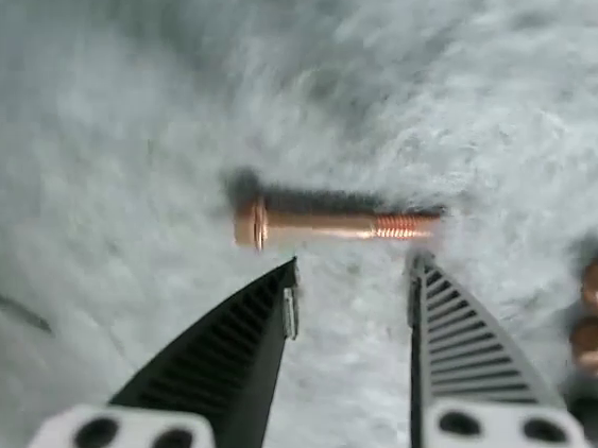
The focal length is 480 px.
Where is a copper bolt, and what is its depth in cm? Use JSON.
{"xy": [259, 225], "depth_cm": 17.6}
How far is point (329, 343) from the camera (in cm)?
20.7
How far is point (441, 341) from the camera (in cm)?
9.8
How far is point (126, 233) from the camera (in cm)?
18.9
